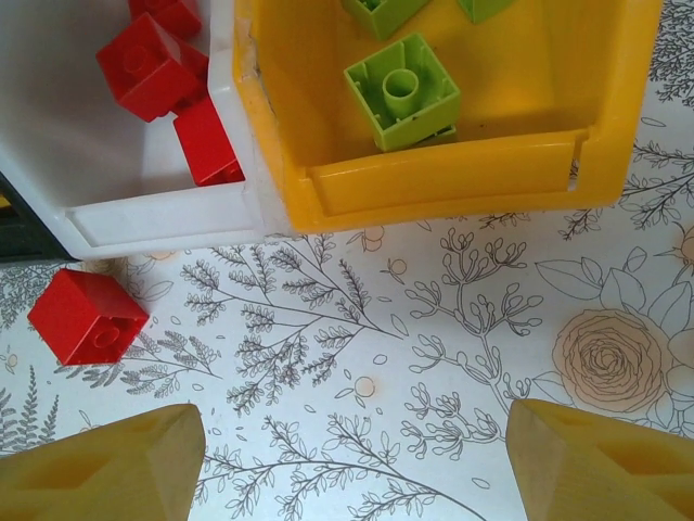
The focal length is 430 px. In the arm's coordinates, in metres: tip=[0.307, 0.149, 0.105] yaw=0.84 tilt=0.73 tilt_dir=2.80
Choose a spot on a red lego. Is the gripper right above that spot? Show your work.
Red lego: at (87, 315)
Going straight down, the gripper lands at: (422, 390)
Error right in the picture ≈ -0.152 m
Error up in the picture ≈ 0.035 m
Picture right, in the arm's axes = (cos(yaw), sin(yaw)) = (cos(0.84), sin(0.84)) = (0.667, 0.745)
Picture up, in the arm's axes = (-sin(yaw), cos(yaw)) = (-0.745, 0.667)
Move = error right × picture right + error up × picture up = -0.152 × (0.667, 0.745) + 0.035 × (-0.745, 0.667) = (-0.127, -0.090) m
Goal = tip + move = (0.307, 0.149) + (-0.127, -0.090) = (0.180, 0.059) m
Length of the move = √((-0.127)² + (-0.090)²) = 0.156 m
Lined up (within 0.02 m)? 0.156 ≥ 0.02, so no
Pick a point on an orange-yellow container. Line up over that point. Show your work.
Orange-yellow container: at (434, 179)
Going straight down, the gripper lands at: (422, 390)
Error right in the picture ≈ 0.015 m
Error up in the picture ≈ 0.075 m
Picture right, in the arm's axes = (cos(yaw), sin(yaw)) = (cos(0.84), sin(0.84)) = (0.667, 0.745)
Picture up, in the arm's axes = (-sin(yaw), cos(yaw)) = (-0.745, 0.667)
Move = error right × picture right + error up × picture up = 0.015 × (0.667, 0.745) + 0.075 × (-0.745, 0.667) = (-0.046, 0.061) m
Goal = tip + move = (0.307, 0.149) + (-0.046, 0.061) = (0.261, 0.210) m
Length of the move = √((-0.046)² + 0.061²) = 0.076 m
Lined up before the move (within 0.02 m)? 0.076 ≥ 0.02, so no
